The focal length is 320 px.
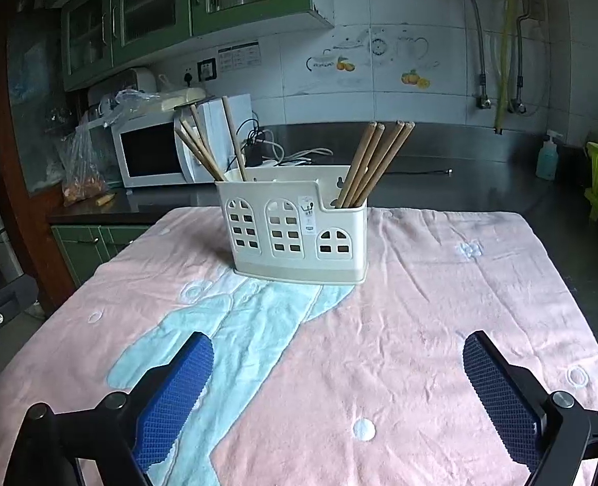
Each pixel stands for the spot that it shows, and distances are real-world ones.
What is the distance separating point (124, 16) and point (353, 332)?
3.952 feet

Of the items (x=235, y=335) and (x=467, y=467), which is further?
(x=235, y=335)

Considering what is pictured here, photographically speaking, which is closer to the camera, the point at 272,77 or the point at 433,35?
the point at 433,35

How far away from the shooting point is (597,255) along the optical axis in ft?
1.308

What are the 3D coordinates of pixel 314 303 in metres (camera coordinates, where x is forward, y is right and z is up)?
(0.391, 0.019, -0.076)

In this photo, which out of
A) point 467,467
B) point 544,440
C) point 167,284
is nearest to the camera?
point 544,440

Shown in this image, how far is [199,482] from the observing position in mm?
200

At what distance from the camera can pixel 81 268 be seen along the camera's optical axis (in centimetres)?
108.8

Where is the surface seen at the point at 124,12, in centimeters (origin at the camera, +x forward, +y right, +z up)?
(76.4, -63.9, 79.4)

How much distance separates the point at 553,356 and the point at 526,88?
100.1 cm

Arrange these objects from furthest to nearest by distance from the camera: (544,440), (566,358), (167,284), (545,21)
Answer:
(545,21) → (167,284) → (566,358) → (544,440)

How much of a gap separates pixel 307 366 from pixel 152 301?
0.255 m

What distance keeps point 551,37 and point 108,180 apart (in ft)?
5.803

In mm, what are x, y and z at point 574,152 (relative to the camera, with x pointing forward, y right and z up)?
(689, 857, 295)

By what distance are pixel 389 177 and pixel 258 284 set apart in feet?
1.834

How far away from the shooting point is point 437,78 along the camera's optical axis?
0.906m

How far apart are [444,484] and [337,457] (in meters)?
0.090

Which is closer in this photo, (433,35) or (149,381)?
(149,381)

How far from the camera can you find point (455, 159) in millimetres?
979

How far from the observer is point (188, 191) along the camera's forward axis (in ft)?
3.047

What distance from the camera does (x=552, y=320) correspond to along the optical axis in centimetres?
28.4

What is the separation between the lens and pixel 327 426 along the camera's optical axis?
24.1 centimetres

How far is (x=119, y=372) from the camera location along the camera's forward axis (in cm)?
31.0
